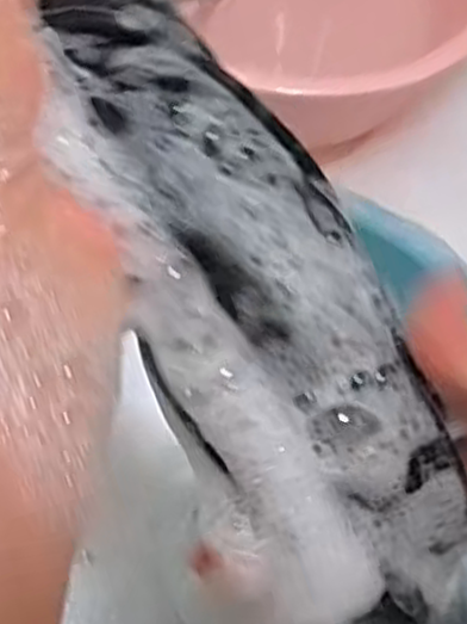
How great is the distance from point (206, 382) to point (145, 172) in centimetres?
6.2

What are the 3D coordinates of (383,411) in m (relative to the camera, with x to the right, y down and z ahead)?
(0.043, 0.029, 0.270)

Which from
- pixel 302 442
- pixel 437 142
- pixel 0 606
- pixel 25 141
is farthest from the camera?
pixel 437 142

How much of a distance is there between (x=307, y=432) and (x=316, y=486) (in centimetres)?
1.9

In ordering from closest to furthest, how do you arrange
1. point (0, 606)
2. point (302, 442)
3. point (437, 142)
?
1. point (0, 606)
2. point (302, 442)
3. point (437, 142)

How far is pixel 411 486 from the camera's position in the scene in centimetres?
29.3

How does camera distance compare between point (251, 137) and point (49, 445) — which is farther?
point (251, 137)

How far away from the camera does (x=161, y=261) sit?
0.243 meters

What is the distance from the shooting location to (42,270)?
0.228 m

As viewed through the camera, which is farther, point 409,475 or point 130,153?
point 409,475

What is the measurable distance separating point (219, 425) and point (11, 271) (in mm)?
77

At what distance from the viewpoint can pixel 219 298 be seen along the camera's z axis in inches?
9.80

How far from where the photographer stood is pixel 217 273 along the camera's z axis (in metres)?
0.245

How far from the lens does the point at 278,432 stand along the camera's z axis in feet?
0.875

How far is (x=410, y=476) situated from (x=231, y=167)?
0.376 feet

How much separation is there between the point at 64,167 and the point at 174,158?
0.094ft

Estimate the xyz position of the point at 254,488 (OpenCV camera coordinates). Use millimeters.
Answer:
(6, 53, 275)

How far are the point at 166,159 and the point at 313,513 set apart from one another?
11.5 centimetres

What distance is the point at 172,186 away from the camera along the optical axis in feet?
0.788

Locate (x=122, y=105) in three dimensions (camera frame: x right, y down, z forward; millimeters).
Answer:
(-30, -54, 244)

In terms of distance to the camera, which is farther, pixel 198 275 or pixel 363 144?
pixel 363 144

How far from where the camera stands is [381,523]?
301mm

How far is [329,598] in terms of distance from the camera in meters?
0.295
